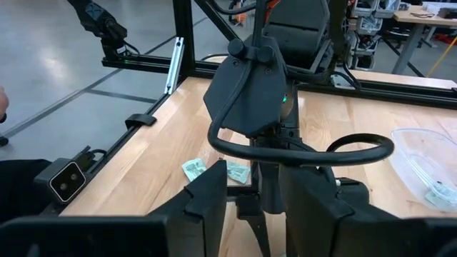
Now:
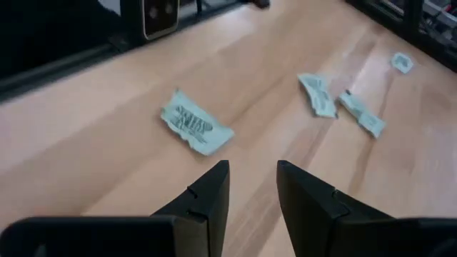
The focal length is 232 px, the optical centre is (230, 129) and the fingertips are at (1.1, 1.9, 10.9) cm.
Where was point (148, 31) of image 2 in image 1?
[63, 198]
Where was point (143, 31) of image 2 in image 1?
[59, 198]
